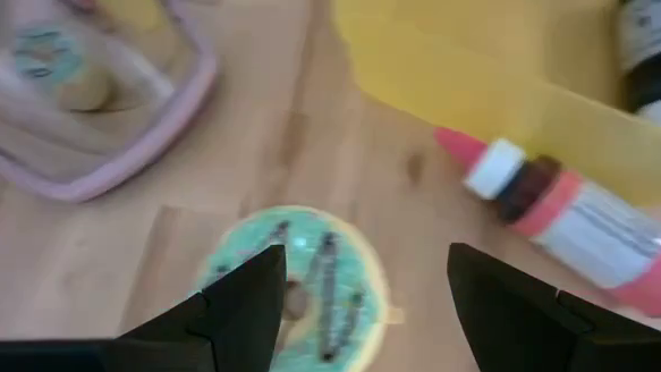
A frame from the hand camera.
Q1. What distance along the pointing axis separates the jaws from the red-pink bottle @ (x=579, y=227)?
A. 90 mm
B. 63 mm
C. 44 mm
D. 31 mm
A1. C

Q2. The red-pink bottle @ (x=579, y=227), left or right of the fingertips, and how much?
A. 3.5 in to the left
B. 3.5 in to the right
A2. B

